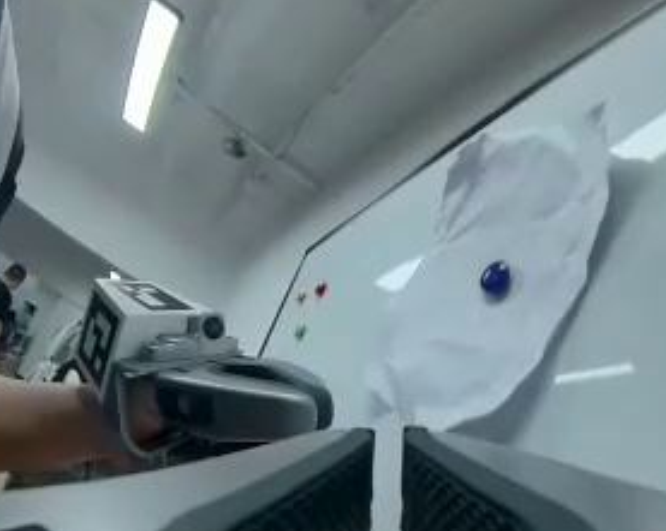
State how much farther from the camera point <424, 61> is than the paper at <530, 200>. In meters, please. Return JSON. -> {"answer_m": 1.34}
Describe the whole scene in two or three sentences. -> A crumpled white sheet of paper is held on a whiteboard by a round blue magnet, with a few small red, orange and green items on the board further to the left. On the left, an arm extends toward the board with a grey gripper device carrying a white box with black-and-white markers. The room has a pale ceiling with a bright rectangular light, and a person is visible in the background at the far left.
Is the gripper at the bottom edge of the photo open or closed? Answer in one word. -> Closed
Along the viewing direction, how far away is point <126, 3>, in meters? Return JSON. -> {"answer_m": 2.00}
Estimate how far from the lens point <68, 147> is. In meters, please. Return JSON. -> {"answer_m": 3.43}
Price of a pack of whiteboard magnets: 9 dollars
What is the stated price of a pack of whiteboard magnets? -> A pack of whiteboard magnets costs 9 dollars.
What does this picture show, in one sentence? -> It shows a low, tilted view of a whiteboard with a wrinkled sheet of paper on it and a marker-covered gripper device beside it.
